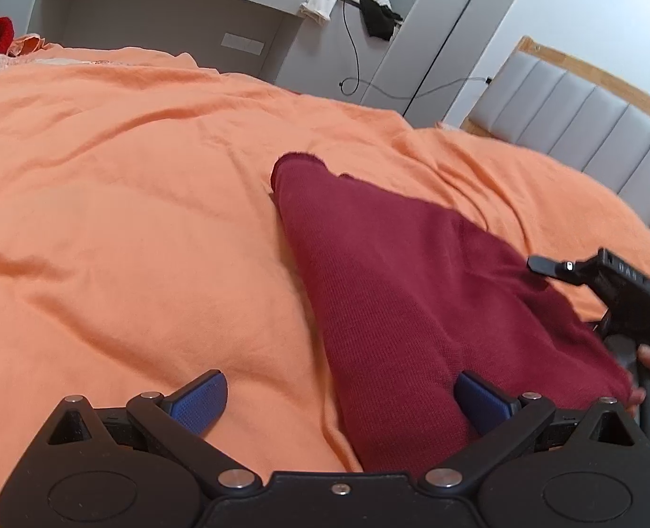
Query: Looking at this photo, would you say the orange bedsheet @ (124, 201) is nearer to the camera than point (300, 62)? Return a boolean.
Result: true
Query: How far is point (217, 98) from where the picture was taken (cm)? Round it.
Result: about 40 cm
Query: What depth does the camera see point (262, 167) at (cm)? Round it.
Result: about 31 cm
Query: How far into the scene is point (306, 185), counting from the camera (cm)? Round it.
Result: about 24 cm
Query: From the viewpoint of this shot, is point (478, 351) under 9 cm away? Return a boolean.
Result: false
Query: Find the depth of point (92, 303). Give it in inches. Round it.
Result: about 5 in
